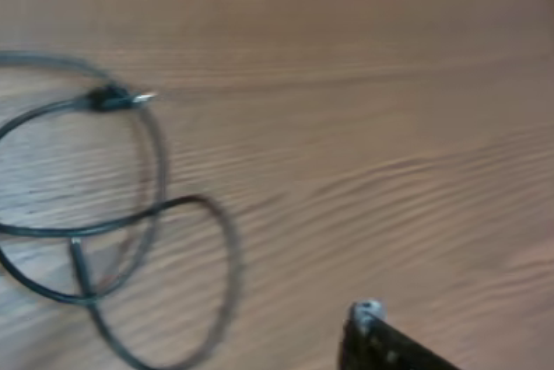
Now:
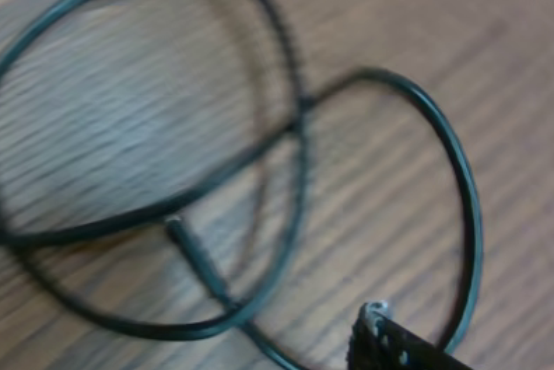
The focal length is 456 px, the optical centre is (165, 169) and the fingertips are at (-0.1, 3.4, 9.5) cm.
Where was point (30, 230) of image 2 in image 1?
out of view
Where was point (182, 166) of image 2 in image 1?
[89, 215]
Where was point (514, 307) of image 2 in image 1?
[238, 350]
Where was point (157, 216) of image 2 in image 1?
[69, 236]
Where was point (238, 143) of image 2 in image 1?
[122, 213]
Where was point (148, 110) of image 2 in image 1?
[82, 178]
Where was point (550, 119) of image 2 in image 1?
[288, 254]
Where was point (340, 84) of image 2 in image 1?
[187, 199]
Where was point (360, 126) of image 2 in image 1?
[190, 226]
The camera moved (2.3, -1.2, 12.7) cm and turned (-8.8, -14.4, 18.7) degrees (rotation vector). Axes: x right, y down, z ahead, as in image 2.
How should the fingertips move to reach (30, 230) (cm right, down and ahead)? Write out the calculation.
Match in image 1: out of view, so can't triangulate
Depth by eye ≈ 15.7 cm
Right of the camera = (x − centre x) × depth ÷ focal length = (30 − 165) × 15.7 ÷ 456 = -4.6 cm
Down from the camera = (y − centre y) × depth ÷ focal length = (230 − 169) × 15.7 ÷ 456 = 2.1 cm
Offset = (right, down, depth) − fingertips = (-4.6, 2.1, 15.7) − (-0.1, 3.4, 9.5) = (-4.5, -1.3, 6.2) cm
Between the fingers? no
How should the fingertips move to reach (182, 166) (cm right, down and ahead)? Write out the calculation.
Match in image 1: (89, 215)
Lens distortion: small
With the camera's turn undone = (89, 215) rotated by (8.8, 14.4, -18.7) degrees = (210, 149)
Disparity in x = 210 − 182 = 28 px
Pixels from centre = 210 − 165 = 45 px
Depth = (focal length × move right − pixels from centre × move ahead) ÷ disparity = (456 × 2.3 − 45 × 12.7) ÷ 28 = (1048.8 − 571.5) ÷ 28 = 477.3 ÷ 28 = 17.0 cm
Right of the camera = (x − centre x) × depth ÷ focal length = (182 − 165) × 17.0 ÷ 456 = 0.6 cm
Down from the camera = (y − centre y) × depth ÷ focal length = (166 − 169) × 17.0 ÷ 456 = -0.1 cm
Offset = (right, down, depth) − fingertips = (0.6, -0.1, 17.0) − (-0.1, 3.4, 9.5) = (0.7, -3.5, 7.5) cm
Between the fingers? no
